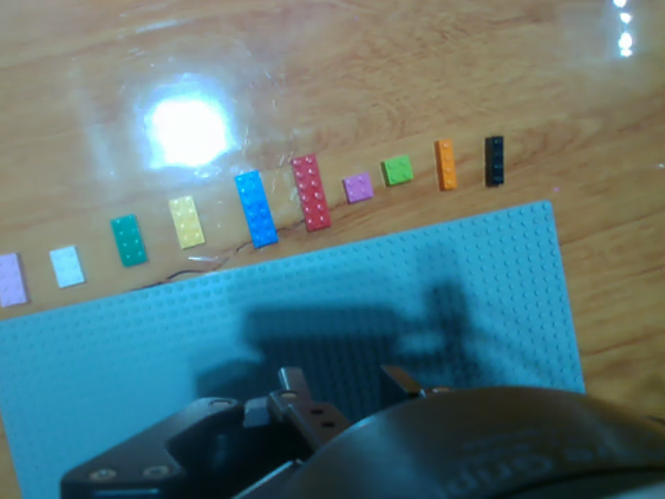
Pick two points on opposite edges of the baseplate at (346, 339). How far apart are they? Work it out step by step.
Real span ≈ 38.3 cm
Edge pixels: (0, 409), (567, 295)
Span in the image = √((567 − 0)² + (409 − 295)²) = 578 px
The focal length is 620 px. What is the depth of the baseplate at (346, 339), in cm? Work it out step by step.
Depth = focal length × real span / span in the image = 620 × 38.3 / 578 = 41.1 cm
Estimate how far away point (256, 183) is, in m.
0.405
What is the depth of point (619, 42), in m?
0.415
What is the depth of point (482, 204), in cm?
41.9
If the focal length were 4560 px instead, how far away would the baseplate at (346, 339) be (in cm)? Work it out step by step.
Depth = focal length × real span / span in the image = 4560 × 38.3 / 578 = 302.2 cm
